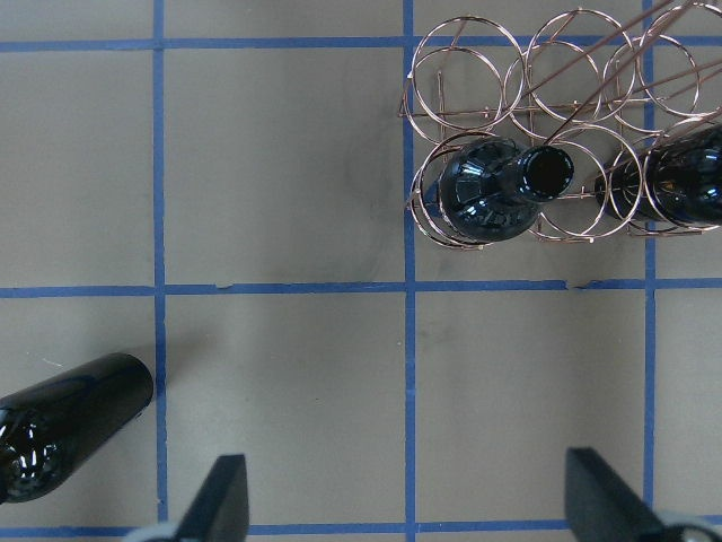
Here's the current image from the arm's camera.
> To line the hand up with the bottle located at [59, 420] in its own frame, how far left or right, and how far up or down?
left 21.7 centimetres, then down 5.9 centimetres
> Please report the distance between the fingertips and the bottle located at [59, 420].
around 29.2 centimetres
